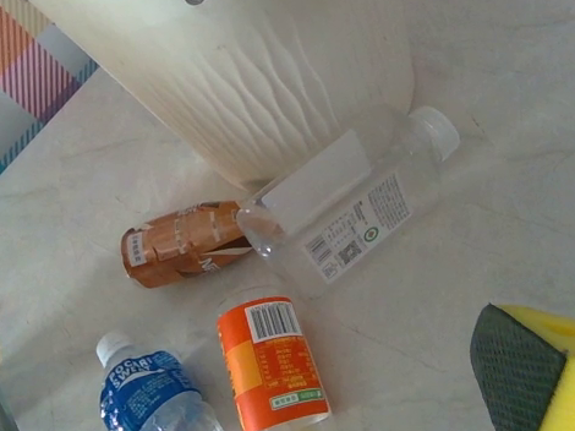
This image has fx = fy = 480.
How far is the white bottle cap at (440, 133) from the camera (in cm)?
34.0
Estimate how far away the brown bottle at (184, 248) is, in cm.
39.4
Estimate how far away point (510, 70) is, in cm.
40.0
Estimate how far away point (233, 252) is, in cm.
39.7
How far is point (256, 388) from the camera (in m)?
0.294
